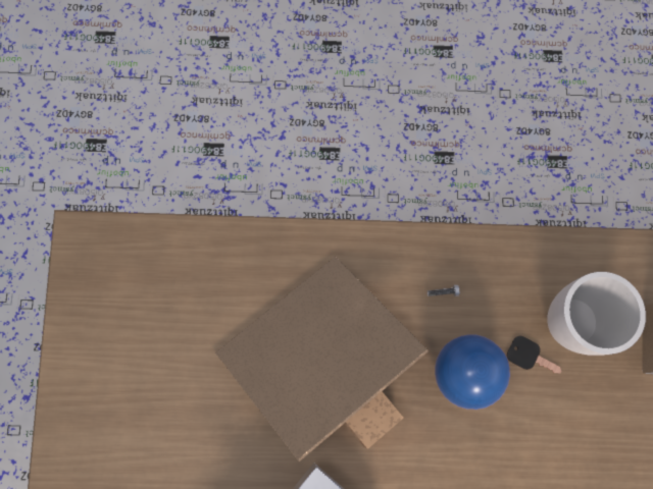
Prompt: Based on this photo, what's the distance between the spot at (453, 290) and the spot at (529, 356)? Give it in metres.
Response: 0.094 metres

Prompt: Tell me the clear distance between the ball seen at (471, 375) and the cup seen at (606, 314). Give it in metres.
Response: 0.051 metres

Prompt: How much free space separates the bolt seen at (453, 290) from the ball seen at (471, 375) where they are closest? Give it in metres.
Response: 0.044 metres

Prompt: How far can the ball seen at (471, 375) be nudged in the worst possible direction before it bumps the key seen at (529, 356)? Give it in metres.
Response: 0.021 metres

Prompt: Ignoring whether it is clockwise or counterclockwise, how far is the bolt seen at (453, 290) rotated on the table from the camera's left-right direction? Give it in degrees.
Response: 6 deg

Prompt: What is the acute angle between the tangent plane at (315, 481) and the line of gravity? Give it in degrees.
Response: 90 deg

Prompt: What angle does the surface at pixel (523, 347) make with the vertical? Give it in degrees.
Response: 89 deg

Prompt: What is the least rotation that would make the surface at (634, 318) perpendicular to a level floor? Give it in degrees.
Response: 1 deg

